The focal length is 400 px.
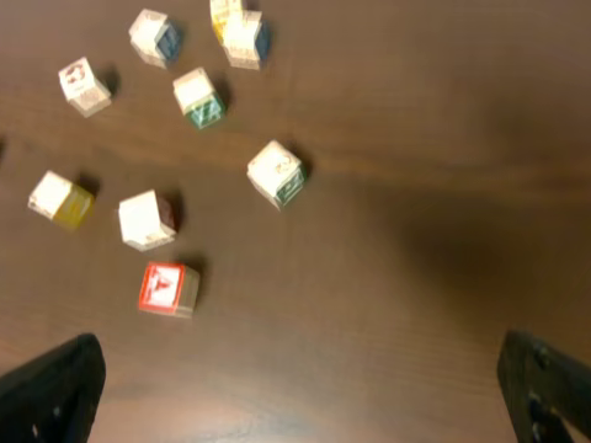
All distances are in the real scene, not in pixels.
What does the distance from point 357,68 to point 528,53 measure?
140 millimetres

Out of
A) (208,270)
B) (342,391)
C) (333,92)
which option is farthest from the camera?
(333,92)

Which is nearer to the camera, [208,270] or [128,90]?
[208,270]

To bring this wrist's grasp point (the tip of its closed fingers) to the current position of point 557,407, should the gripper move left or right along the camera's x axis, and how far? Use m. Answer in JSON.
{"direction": "right", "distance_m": 0.051}

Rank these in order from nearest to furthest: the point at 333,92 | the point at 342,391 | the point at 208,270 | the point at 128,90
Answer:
the point at 342,391, the point at 208,270, the point at 333,92, the point at 128,90

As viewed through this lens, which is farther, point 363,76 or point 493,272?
point 363,76

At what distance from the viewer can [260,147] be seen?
0.341m

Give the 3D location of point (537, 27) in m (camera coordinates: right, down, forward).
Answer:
(0.204, -0.163, 0.333)

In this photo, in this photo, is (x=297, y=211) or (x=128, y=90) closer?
(x=297, y=211)

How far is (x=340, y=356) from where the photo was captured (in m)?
0.277

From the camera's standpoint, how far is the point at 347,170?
321 millimetres

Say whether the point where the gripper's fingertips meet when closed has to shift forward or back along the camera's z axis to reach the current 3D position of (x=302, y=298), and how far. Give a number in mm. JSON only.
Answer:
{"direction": "forward", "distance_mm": 199}

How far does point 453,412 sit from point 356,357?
69 millimetres

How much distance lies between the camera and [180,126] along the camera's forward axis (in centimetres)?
36.2

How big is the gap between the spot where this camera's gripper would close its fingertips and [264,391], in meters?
0.202

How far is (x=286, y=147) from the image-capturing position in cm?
33.7

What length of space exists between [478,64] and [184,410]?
35.6cm

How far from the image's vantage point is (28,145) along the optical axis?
0.385 metres

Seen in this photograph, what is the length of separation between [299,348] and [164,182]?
7.14 inches

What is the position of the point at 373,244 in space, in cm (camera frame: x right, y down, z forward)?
(5.8, 1.7, 29.8)

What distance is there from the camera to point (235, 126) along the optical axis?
1.155 feet

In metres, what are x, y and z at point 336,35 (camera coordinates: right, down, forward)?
(0.038, -0.171, 0.365)

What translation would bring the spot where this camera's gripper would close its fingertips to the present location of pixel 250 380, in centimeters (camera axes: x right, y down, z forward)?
(-3.1, 7.8, 18.6)

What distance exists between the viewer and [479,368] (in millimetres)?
260

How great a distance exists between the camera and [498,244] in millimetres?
283

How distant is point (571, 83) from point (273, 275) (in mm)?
278

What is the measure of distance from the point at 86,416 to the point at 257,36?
0.329 meters
